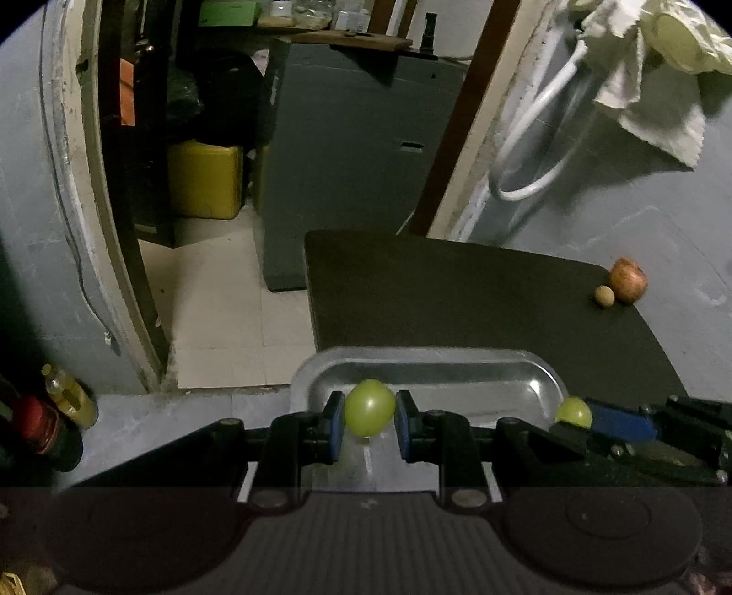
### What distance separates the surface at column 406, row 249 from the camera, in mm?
About 331 millimeters from the camera.

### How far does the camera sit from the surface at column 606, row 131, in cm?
Close to 42 centimeters.

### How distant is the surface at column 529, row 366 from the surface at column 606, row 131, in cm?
50 centimeters or so.

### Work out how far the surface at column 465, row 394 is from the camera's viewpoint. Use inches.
I'd say 9 inches.

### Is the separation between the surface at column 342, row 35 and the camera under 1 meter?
Yes

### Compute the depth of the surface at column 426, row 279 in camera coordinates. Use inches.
That's 12 inches.

